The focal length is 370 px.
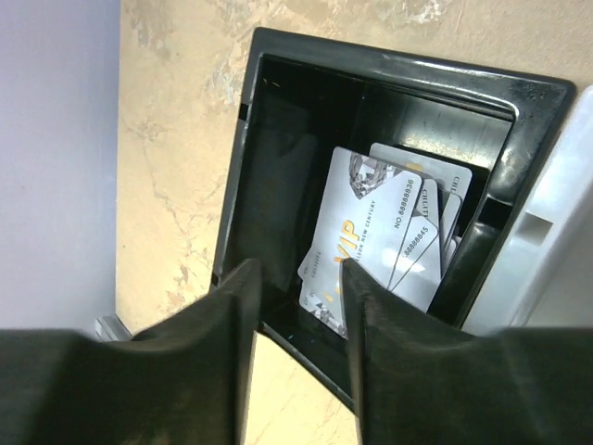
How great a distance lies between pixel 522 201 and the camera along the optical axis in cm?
9.3

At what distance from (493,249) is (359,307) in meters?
0.040

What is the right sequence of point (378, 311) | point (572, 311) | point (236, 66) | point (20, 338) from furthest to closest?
point (236, 66) → point (572, 311) → point (378, 311) → point (20, 338)

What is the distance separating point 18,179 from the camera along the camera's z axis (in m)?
0.426

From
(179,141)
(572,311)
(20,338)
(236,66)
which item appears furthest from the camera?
(179,141)

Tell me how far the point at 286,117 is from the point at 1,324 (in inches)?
21.06

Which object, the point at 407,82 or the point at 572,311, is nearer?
the point at 407,82

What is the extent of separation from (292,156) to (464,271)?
107 mm

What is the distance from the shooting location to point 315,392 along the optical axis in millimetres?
269

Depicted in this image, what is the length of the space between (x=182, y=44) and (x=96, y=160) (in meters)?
0.232

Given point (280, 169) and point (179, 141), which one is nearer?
point (280, 169)

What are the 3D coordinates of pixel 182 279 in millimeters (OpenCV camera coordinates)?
(-129, 56, 387)

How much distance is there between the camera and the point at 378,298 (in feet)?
0.327

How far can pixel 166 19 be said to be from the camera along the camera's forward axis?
0.343m

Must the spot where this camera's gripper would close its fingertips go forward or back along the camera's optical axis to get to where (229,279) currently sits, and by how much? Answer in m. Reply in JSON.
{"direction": "back", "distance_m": 0.031}

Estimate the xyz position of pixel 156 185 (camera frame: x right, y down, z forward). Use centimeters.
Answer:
(-16.2, -4.6, 40.0)

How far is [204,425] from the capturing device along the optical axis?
0.071 metres

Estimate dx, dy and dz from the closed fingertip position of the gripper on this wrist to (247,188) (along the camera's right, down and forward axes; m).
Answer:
(-0.025, -0.035, 0.027)

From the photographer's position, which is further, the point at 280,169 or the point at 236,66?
the point at 236,66

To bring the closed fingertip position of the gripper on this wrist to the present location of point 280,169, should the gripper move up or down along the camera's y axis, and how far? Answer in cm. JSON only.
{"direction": "up", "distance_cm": 4.5}

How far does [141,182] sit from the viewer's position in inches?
16.75

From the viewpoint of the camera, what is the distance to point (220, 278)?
7.52 inches

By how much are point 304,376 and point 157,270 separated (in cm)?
23.6

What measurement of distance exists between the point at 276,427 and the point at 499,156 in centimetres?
29.5

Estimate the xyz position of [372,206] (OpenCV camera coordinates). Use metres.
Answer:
(0.036, -0.011, 0.189)

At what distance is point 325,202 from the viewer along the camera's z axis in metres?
0.212

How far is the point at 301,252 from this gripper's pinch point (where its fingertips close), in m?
0.079
